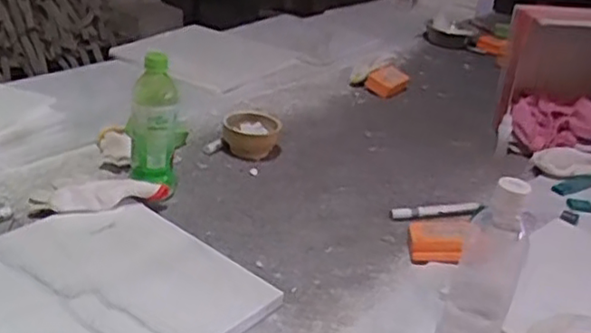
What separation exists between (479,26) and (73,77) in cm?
147.7

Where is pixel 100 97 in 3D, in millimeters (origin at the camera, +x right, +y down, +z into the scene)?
(-393, -139, 1296)

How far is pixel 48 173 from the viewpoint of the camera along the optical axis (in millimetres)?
963

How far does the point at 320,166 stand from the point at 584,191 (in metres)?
0.433

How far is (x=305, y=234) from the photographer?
0.898m

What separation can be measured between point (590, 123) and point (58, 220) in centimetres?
95.4

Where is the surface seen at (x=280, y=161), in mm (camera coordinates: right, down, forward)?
(-26, -8, 1113)

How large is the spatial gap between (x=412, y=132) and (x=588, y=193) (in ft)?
1.107

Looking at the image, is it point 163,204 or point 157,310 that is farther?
point 163,204

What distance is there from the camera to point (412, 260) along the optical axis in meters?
0.862

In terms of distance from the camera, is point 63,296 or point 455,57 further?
point 455,57

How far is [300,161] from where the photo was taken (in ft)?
3.708

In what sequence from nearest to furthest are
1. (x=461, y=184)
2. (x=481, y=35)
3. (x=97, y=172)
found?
(x=97, y=172) → (x=461, y=184) → (x=481, y=35)

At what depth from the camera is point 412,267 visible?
0.854 meters

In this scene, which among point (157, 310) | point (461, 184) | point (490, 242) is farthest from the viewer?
point (461, 184)

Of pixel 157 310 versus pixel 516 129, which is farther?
pixel 516 129

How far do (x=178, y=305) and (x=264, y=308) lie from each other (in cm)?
9.7

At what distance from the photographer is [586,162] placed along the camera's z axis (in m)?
1.145

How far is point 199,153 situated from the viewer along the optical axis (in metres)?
1.099

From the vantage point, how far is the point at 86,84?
4.169 feet

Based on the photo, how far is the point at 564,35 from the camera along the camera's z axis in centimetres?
117.5

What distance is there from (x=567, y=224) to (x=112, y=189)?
653 mm

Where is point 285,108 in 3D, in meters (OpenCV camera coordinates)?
(-0.021, -0.122, 1.359)
